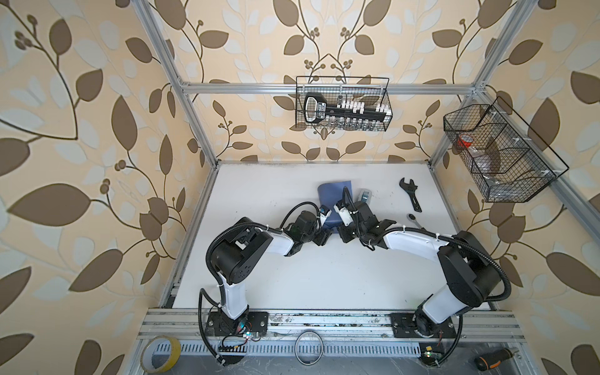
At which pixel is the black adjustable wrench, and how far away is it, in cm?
(410, 187), 110.7 cm
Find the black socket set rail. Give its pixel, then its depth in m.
(317, 108), 0.851 m
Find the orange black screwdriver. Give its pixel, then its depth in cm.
(485, 361), 66.5 cm
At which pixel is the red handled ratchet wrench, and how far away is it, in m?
(410, 216), 1.004 m
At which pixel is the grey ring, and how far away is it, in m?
(295, 345), 0.720 m
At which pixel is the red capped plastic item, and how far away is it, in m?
(466, 142), 0.819 m
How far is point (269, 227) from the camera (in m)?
0.583
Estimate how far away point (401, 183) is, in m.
1.127
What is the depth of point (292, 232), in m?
0.774
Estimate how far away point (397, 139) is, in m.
1.138
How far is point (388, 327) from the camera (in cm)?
76.3
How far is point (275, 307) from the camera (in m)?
0.795
